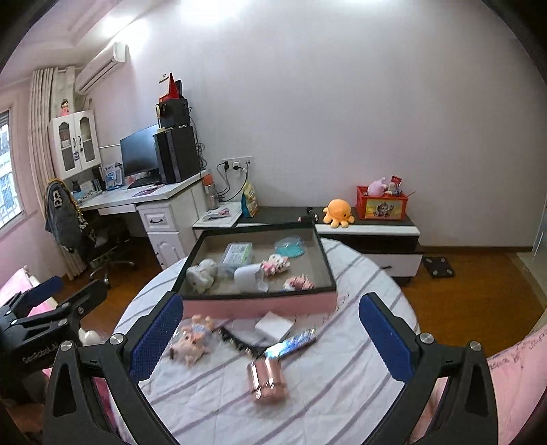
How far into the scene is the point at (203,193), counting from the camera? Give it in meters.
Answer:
Maybe 1.490 m.
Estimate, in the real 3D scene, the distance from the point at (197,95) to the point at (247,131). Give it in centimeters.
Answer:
Close to 51.0 cm.
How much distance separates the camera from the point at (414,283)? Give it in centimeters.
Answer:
120.6 cm from the camera.
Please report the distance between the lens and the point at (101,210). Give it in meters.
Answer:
It's 1.307 m away.
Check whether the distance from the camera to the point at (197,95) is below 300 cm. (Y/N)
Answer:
Y
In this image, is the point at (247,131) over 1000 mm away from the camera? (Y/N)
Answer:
Y
